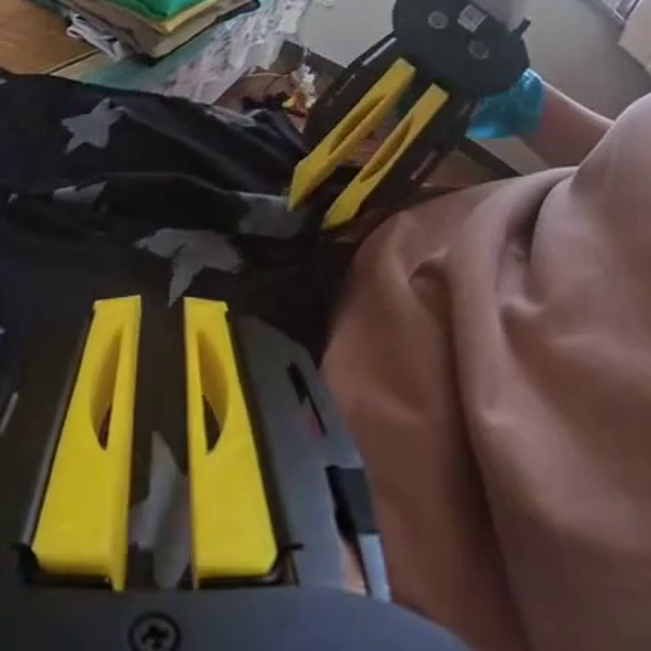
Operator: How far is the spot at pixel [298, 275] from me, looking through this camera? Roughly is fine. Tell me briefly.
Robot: Approximately 417mm.
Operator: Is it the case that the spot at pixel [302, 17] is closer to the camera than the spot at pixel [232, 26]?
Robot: no
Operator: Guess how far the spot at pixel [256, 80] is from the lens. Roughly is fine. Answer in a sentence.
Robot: I'd say 2153mm.
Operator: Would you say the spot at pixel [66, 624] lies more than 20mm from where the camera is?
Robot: yes
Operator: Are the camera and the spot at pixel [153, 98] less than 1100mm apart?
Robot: yes
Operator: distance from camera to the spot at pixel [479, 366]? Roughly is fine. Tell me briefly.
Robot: 282mm, roughly.
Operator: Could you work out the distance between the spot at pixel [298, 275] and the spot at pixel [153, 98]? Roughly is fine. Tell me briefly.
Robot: Looks like 390mm.
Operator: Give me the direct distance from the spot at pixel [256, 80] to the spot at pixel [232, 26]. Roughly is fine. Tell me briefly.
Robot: ~999mm
